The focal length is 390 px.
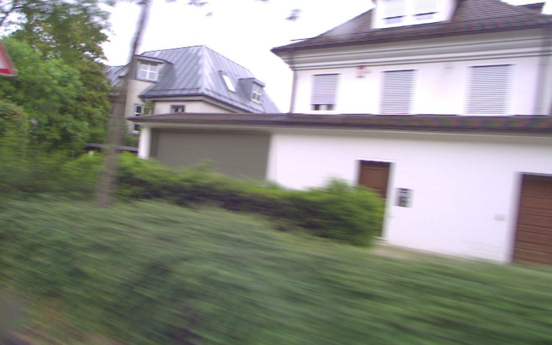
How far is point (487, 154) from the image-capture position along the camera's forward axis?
35.1 feet

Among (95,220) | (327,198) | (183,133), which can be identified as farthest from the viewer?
(183,133)

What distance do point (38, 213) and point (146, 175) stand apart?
4.04 meters

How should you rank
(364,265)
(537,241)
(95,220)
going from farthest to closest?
(537,241), (364,265), (95,220)

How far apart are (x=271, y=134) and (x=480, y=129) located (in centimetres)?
628

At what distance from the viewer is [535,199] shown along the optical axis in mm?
10495

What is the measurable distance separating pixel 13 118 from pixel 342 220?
1219 cm

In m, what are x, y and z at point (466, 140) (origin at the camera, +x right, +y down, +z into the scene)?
(4.97, -0.79, 10.94)

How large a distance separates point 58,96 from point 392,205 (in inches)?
624

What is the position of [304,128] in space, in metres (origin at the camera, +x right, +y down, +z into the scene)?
(0.89, -1.35, 12.78)

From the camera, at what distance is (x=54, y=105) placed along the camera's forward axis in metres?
17.4

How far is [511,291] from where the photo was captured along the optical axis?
23.5 ft

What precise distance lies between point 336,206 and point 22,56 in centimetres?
1714

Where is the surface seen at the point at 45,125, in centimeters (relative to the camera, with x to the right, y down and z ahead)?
(-1048, -207, 1709)

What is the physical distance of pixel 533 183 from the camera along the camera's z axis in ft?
34.6

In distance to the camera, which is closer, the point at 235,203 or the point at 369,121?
the point at 235,203

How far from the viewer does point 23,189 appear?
15.8ft

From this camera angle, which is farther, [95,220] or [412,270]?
[412,270]

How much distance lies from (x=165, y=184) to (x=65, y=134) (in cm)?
1380

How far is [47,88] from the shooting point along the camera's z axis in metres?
17.1

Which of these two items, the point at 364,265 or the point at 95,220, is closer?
the point at 95,220

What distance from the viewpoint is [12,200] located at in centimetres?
451

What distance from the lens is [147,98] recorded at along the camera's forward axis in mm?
23295
